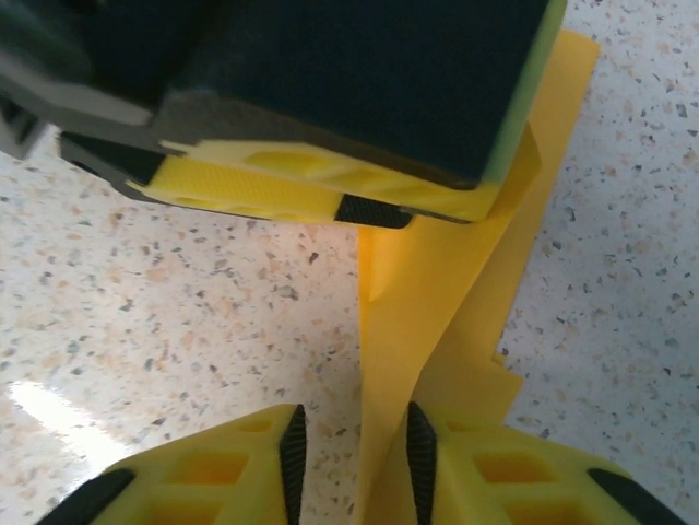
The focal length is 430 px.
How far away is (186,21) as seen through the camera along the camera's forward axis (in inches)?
1.49

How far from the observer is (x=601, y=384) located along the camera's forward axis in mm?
119

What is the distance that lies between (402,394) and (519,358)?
41mm

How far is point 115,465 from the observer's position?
6.5 centimetres

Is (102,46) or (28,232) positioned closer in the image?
(102,46)

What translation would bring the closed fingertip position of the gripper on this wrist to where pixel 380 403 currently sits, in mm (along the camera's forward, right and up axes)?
(11, 6, 2)

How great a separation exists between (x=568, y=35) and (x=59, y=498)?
0.196 m

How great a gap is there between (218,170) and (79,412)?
79 mm

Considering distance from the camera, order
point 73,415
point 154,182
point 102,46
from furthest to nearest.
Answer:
point 73,415 > point 154,182 > point 102,46

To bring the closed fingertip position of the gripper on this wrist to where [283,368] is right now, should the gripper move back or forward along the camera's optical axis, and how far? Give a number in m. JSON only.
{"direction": "forward", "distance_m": 0.023}

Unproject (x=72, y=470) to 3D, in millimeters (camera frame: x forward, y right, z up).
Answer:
(110, -72, -53)

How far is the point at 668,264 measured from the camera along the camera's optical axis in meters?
0.125

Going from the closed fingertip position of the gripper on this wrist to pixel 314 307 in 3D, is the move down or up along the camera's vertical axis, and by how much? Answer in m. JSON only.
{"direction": "up", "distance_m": 0.023}

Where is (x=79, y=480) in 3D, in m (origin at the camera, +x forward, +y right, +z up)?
(0.109, -0.070, -0.055)

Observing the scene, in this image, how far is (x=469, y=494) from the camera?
5.6 centimetres

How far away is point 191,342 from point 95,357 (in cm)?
2.6

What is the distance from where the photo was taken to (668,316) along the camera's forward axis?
12.3 cm

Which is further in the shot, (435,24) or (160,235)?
(160,235)

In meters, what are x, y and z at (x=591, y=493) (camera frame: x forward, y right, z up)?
(0.056, 0.032, -0.030)

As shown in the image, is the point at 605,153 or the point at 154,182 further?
the point at 605,153

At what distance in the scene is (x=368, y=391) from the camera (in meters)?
0.109

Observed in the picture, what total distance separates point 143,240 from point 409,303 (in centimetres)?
7.6

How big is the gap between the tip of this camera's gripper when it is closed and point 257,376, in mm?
35

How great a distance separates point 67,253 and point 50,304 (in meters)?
0.015

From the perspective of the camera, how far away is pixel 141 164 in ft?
0.255

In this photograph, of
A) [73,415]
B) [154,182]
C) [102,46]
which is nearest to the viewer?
[102,46]

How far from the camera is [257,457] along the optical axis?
6.7cm
